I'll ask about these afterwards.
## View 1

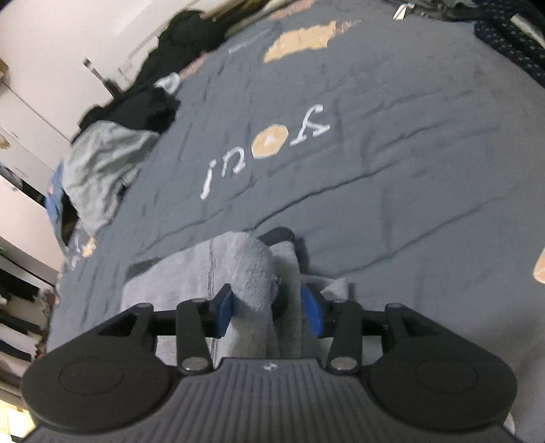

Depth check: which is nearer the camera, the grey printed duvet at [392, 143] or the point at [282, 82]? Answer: the grey printed duvet at [392, 143]
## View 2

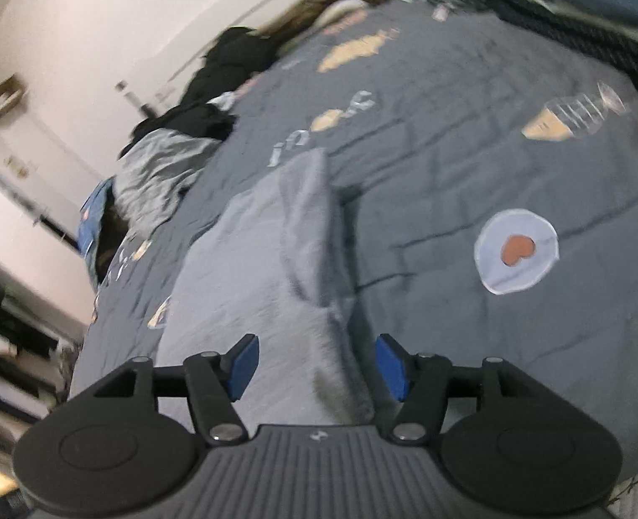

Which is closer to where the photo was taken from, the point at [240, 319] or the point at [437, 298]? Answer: the point at [437, 298]
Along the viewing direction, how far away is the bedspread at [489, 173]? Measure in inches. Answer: 9.2 inches
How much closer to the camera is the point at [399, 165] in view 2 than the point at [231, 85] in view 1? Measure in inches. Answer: 9.2 inches
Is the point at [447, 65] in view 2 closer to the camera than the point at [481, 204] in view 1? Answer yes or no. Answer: no
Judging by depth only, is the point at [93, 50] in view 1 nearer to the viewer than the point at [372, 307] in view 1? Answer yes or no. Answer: no
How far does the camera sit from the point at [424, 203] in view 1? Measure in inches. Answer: 7.1 inches
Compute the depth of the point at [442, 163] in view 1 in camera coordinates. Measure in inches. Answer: 7.3 inches
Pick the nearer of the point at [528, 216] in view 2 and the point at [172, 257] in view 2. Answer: the point at [528, 216] in view 2
